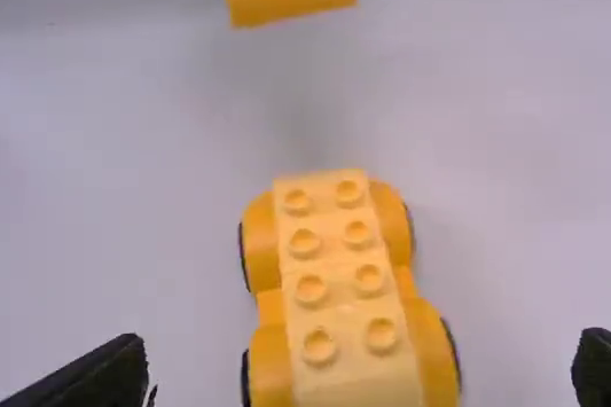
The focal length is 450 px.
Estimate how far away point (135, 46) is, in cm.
27.3
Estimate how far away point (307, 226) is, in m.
0.143
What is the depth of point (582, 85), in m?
0.257
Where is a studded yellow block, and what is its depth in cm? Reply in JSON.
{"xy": [362, 390], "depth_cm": 11.4}
